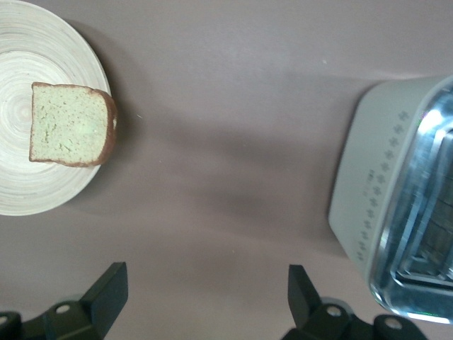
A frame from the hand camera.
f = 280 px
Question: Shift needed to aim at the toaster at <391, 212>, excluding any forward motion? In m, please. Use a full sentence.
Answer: The move is 0.169 metres to the right and 0.009 metres up.

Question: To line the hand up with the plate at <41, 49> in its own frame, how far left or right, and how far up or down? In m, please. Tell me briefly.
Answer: It's 0.263 metres to the left and 0.211 metres up.

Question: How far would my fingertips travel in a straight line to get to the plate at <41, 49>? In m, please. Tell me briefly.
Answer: The fingertips are 0.429 metres from the plate at <41, 49>.

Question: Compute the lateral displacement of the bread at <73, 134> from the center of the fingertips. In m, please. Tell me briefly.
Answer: Approximately 0.213 metres to the left.

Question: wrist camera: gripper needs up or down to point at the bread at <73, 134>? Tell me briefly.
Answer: Up in the wrist-cam view.

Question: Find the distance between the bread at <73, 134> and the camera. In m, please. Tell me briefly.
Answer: 0.398 metres or so.

